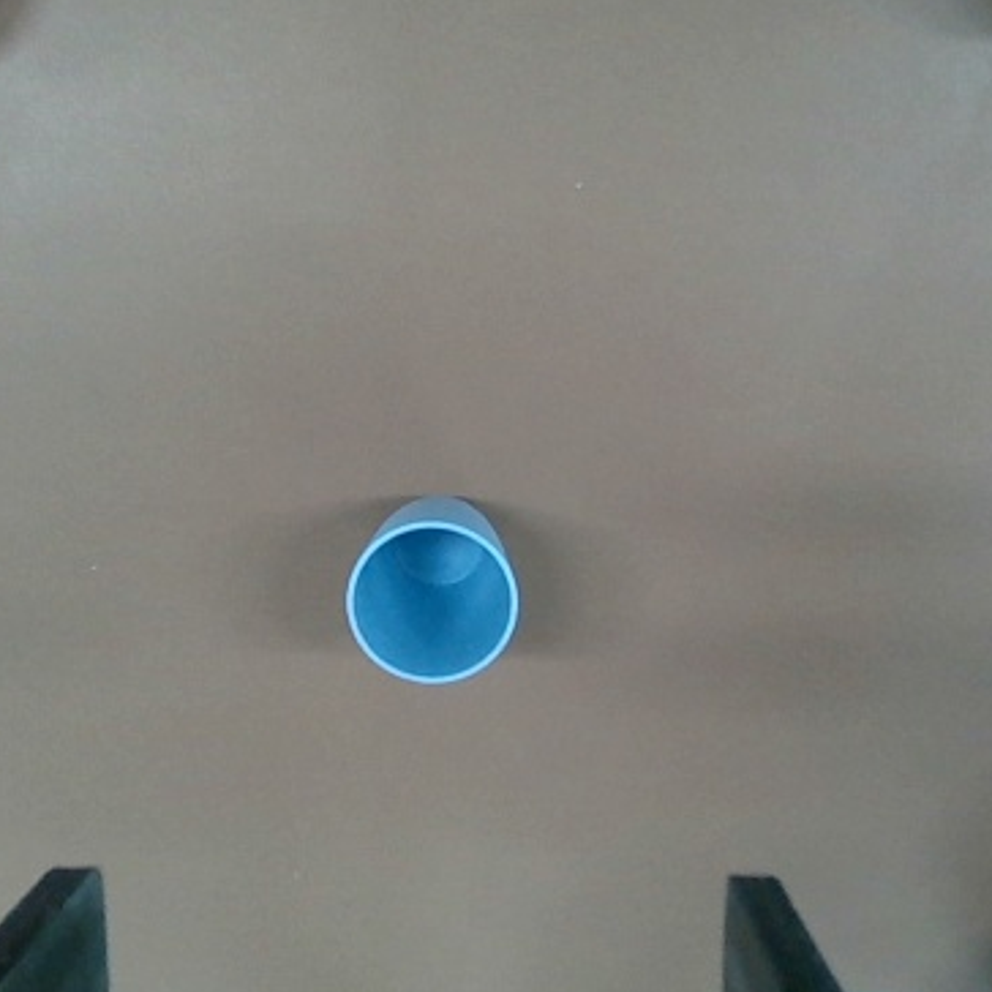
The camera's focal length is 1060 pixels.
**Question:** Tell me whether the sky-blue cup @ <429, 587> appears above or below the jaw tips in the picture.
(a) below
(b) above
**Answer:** b

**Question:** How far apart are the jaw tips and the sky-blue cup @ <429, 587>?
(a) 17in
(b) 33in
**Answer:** a

